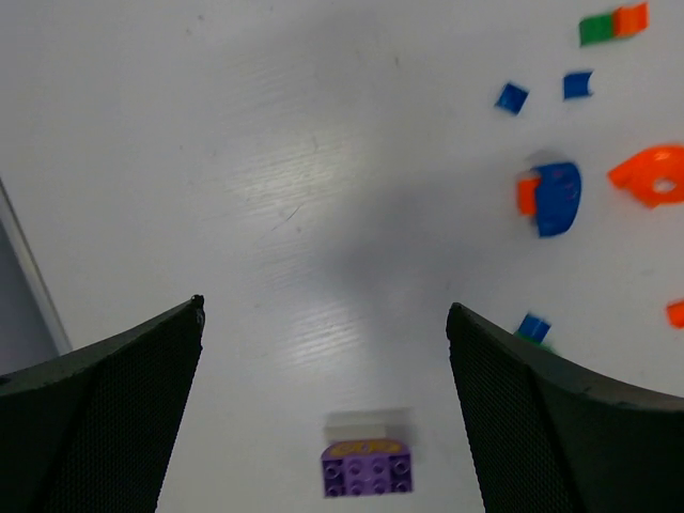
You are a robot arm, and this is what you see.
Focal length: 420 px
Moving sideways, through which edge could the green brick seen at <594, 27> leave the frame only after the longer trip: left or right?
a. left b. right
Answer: a
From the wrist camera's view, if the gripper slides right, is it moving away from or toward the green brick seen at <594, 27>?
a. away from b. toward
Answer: b
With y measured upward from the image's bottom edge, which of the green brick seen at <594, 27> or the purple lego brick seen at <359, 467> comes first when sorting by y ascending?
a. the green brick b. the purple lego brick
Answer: b
